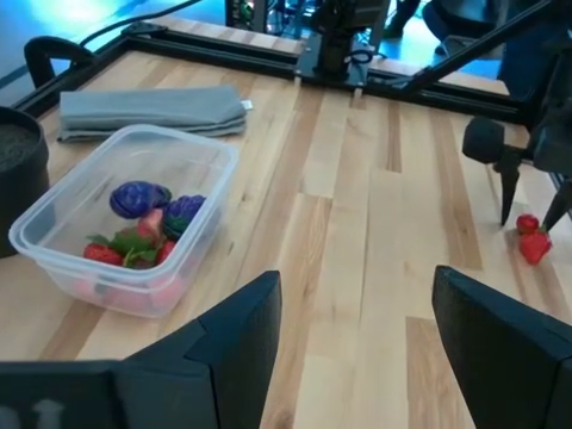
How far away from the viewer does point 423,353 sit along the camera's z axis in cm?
33.3

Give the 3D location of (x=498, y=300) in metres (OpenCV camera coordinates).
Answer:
(0.045, 0.018, 0.078)

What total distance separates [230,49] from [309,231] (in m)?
0.472

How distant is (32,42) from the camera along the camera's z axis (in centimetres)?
60.4

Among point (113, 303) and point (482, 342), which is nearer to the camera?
point (482, 342)

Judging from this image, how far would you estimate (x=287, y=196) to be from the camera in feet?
1.539

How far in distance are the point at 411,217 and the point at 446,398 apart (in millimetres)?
216

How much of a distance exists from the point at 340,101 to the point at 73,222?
18.09 inches

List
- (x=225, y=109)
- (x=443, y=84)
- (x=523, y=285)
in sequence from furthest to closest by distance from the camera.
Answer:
(x=443, y=84) → (x=225, y=109) → (x=523, y=285)

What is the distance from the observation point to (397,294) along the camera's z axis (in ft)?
1.234

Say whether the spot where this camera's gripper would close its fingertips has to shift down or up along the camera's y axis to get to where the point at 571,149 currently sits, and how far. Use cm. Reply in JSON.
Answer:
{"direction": "up", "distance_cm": 8.7}

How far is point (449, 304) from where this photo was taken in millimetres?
90

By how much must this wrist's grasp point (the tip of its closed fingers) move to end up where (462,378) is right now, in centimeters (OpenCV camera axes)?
(2.0, 1.7, -2.4)

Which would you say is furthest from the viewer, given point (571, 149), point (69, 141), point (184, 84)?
point (184, 84)

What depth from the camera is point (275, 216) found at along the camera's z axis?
17.45 inches

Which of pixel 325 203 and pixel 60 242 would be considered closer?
pixel 60 242

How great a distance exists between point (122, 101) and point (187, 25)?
0.343 m

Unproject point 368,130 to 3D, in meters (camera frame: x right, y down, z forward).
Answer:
(0.131, -0.132, 0.597)

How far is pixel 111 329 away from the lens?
332 millimetres

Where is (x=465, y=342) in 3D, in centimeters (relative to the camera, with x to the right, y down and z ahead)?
(4.0, 2.9, 8.2)

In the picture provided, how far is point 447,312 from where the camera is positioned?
91mm

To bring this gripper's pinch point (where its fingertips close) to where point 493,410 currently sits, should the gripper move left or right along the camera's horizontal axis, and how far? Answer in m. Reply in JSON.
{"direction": "right", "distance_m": 0.021}

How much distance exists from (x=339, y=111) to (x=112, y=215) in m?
0.389

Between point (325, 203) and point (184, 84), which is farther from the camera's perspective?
point (184, 84)

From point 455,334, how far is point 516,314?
0.019 metres

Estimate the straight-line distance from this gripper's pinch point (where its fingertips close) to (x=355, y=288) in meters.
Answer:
0.279

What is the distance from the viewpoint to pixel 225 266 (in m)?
0.387
